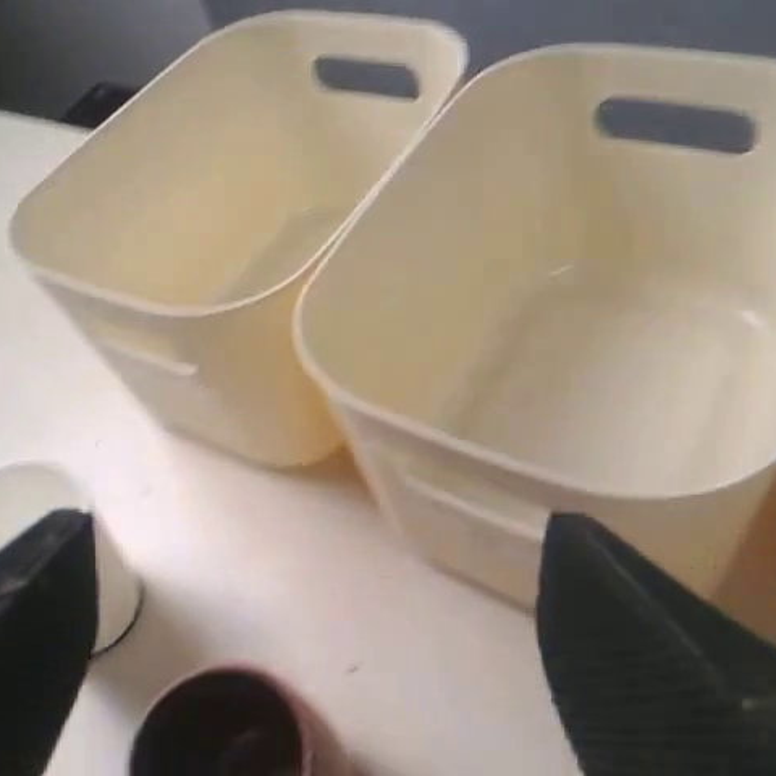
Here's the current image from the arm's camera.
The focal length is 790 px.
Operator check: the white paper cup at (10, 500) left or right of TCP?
left
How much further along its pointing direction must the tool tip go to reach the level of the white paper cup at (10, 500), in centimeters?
23.1 centimeters
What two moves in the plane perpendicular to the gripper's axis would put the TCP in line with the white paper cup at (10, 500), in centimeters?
left 14.6 centimeters, then down 12.5 centimeters
